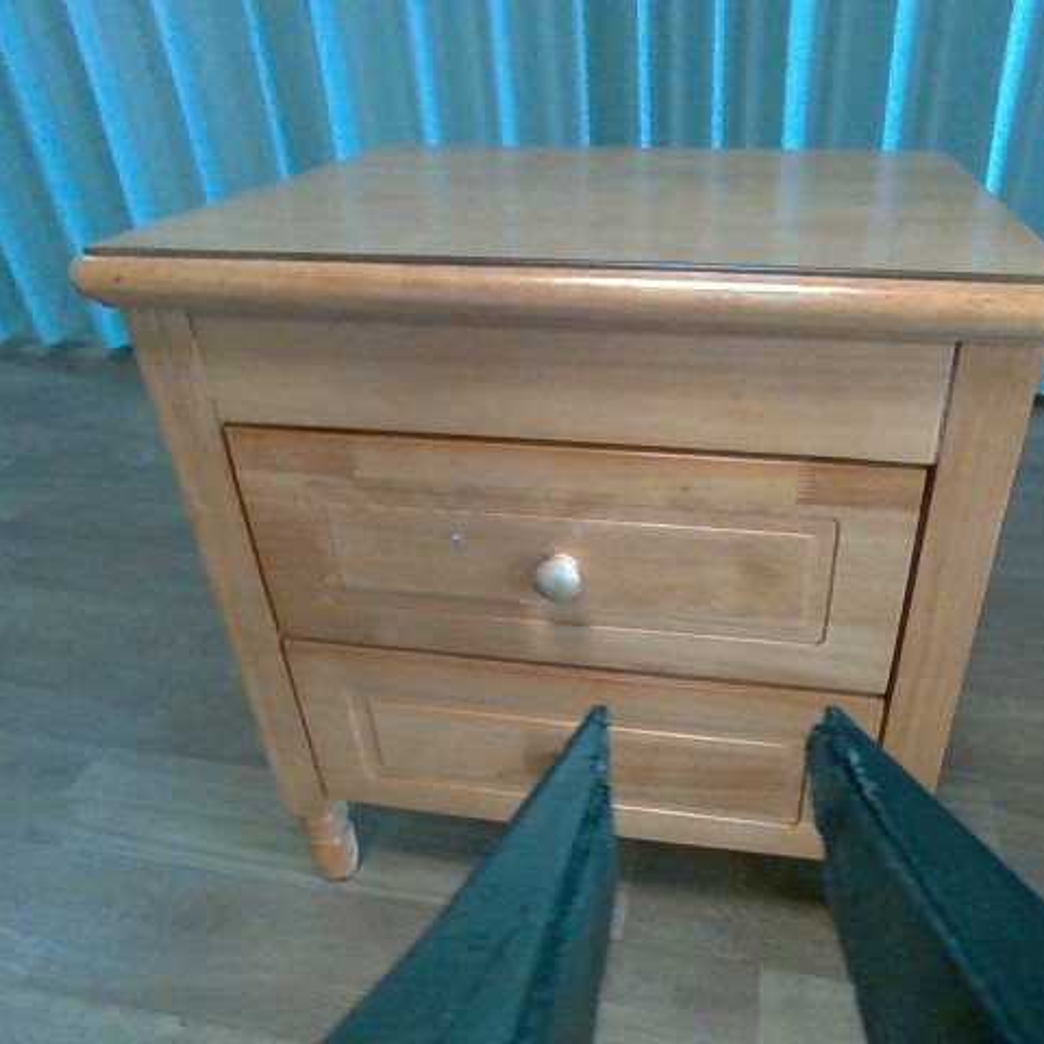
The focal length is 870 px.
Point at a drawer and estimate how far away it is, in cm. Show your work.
Location: (727, 566)
Opposite edges: (255, 540), (906, 581)
Apparent span = √((906 - 255)² + (581 - 540)²) = 652 px
Actual span ≈ 37.1 cm
Depth = focal length · actual span / apparent span = 870 · 37.1 / 652 = 49.5 cm
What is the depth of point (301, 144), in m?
1.476
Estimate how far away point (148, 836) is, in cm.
73.6
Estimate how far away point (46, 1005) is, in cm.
61.4
